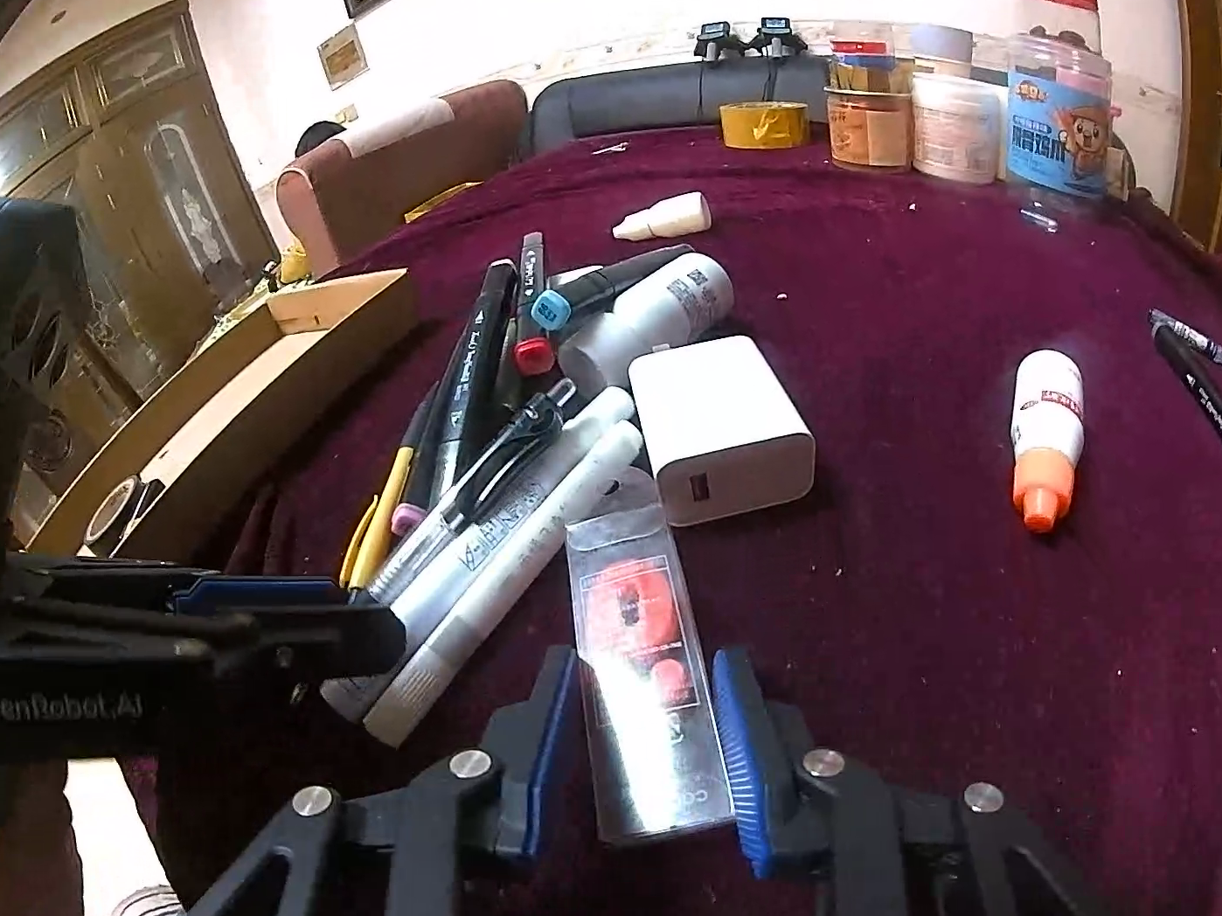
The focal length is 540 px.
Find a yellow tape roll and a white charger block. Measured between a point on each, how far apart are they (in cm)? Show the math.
Yellow tape roll: at (764, 124), depth: about 47.1 cm
White charger block: at (720, 430), depth: about 14.5 cm
Difference in the image plane: about 43.0 cm
Depth difference = 47.1 - 14.5 = 32.6 cm
Total distance = sqrt(difference in the image plane^2 + depth difference^2) = sqrt(43.0^2 + 32.6^2) = 54.0 cm
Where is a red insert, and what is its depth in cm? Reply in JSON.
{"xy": [642, 657], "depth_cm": 12.2}
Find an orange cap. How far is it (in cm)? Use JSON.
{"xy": [1043, 486], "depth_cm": 12.5}
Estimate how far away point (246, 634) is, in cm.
8.7
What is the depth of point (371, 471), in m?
0.207
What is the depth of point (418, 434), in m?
0.200
